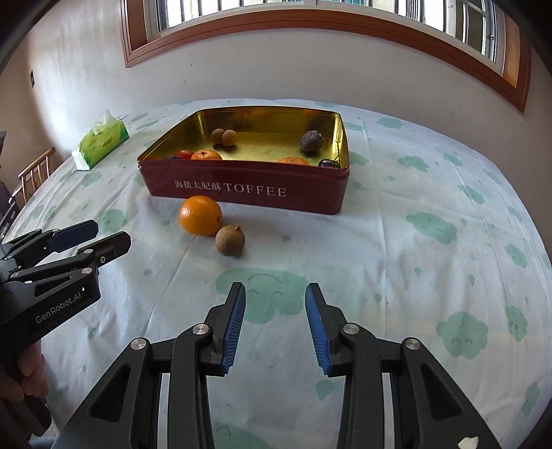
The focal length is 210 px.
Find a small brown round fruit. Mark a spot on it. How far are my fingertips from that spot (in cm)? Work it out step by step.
Where the fingertips would meet: pixel (277, 293), depth: about 12.9 cm
Small brown round fruit: pixel (230, 239), depth: about 16.1 cm
Ahead = object depth - fingertip depth = 16.1 - 12.9 = 3.2 cm
Right of the fingertips: about -3.5 cm
Down from the fingertips: about -3.3 cm
Straight-line distance = sqrt(ahead^2 + right^2 + down^2) = sqrt(3.2^2 + (-3.5)^2 + (-3.3)^2) = 5.8 cm
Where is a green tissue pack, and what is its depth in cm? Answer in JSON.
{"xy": [108, 133], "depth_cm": 32.2}
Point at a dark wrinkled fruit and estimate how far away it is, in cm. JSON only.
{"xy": [311, 141], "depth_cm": 26.7}
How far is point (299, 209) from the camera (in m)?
0.20
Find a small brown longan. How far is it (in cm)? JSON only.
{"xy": [217, 134], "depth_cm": 29.7}
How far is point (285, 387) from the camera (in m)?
0.11
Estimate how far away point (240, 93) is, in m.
0.59
